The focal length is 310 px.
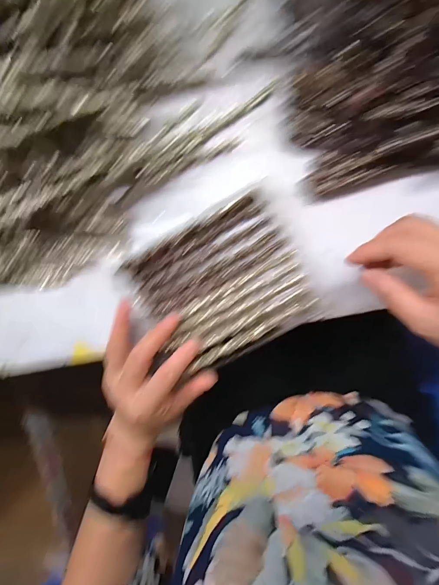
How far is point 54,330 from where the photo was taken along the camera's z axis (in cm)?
33.9

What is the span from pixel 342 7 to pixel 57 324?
1.249ft

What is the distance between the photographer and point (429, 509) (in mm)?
196

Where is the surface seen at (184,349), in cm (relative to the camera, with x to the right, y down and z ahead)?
(-3.4, 5.6, 30.2)

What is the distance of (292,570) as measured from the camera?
0.192 meters

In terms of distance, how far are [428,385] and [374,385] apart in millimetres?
79

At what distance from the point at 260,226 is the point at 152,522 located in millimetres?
385

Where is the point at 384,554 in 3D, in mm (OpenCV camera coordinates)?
(98, 155, 185)

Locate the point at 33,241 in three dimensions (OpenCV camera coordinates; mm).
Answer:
(-189, -52, 316)

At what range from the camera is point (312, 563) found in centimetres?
19.2

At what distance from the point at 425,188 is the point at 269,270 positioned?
0.171m

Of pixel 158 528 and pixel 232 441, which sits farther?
pixel 158 528

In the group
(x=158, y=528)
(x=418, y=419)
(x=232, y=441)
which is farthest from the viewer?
(x=418, y=419)

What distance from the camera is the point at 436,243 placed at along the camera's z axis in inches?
8.49

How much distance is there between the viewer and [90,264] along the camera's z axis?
12.70 inches

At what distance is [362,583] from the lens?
0.580 ft

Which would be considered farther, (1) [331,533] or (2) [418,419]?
(2) [418,419]

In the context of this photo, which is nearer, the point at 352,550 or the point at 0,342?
the point at 352,550

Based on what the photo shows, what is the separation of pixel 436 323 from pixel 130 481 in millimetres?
337

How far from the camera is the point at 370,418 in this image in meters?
0.298

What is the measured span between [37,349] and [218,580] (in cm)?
27.3

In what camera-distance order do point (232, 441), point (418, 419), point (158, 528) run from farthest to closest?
point (418, 419)
point (158, 528)
point (232, 441)

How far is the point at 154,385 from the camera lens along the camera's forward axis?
29.2 cm
